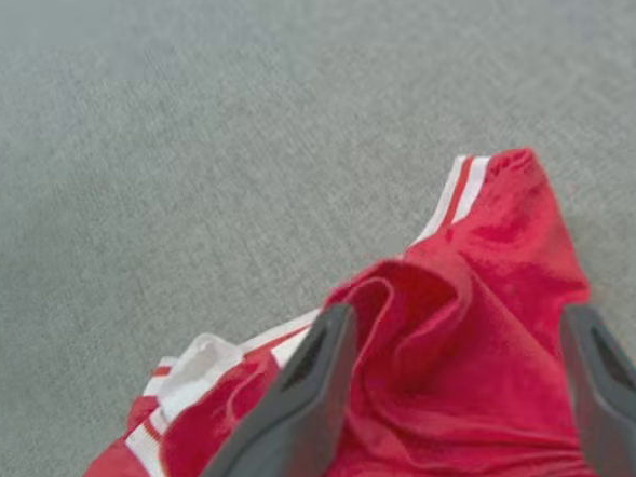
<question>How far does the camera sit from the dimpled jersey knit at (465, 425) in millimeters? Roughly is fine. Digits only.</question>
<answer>122</answer>
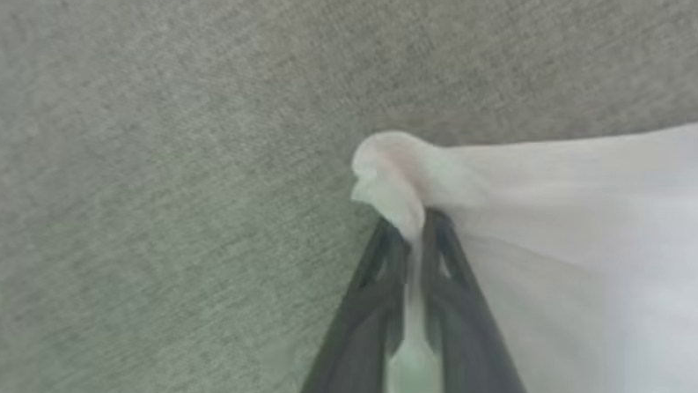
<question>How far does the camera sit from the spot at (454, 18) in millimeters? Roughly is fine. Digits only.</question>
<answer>75</answer>
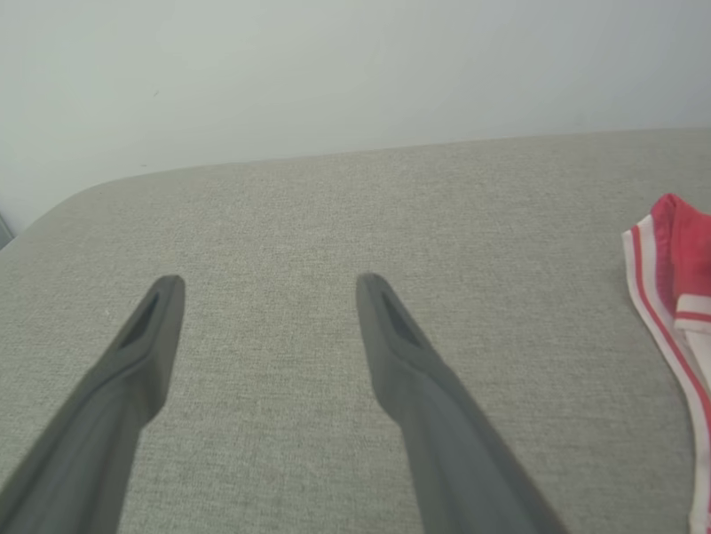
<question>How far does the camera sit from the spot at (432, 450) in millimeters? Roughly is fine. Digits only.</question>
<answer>70</answer>
